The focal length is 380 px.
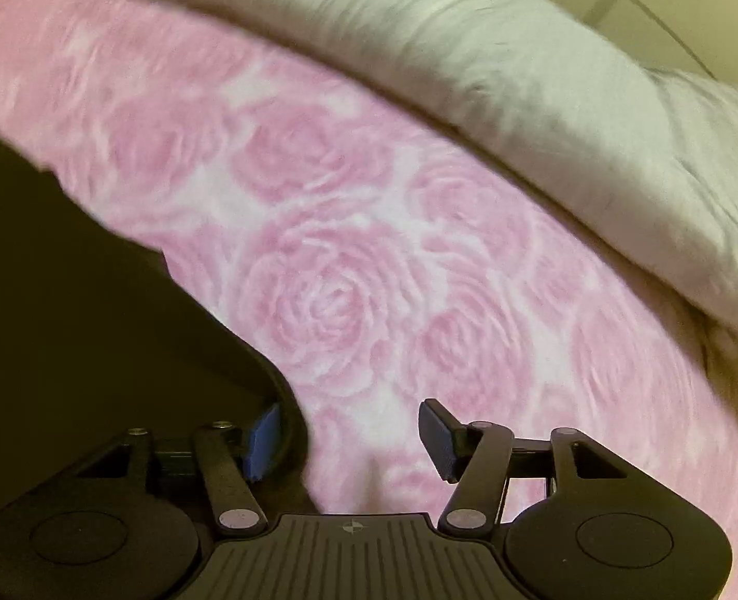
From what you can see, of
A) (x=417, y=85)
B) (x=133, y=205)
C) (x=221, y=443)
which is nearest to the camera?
(x=221, y=443)

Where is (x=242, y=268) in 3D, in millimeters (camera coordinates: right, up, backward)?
(-84, 22, -248)

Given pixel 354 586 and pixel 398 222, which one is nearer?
pixel 354 586

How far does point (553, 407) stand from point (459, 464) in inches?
8.33

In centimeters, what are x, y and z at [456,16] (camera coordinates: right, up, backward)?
(9.8, 29.9, -32.1)

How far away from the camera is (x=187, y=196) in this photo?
10.08 inches

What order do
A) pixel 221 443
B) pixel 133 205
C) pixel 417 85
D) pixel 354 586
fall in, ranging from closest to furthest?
pixel 354 586
pixel 221 443
pixel 133 205
pixel 417 85

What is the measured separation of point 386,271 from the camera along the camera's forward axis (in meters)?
0.274

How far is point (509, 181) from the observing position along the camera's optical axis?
36.0 cm

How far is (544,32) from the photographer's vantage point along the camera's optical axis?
1.216 feet

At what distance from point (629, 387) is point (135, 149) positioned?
1.598 ft

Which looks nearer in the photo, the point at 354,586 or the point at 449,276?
the point at 354,586

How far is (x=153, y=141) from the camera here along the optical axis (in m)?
0.268

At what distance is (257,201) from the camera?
10.66 inches

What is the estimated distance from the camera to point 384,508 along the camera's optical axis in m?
0.218

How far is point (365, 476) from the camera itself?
22.3 cm

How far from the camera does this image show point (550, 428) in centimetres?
25.7

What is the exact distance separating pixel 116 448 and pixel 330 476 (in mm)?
163

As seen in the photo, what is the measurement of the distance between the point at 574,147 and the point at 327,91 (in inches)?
9.77

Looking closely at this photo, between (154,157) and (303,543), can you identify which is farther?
(154,157)

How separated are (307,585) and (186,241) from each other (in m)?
0.246

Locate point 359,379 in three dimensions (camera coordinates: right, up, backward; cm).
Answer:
(-0.6, -5.2, -24.8)

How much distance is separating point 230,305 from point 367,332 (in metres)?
0.092
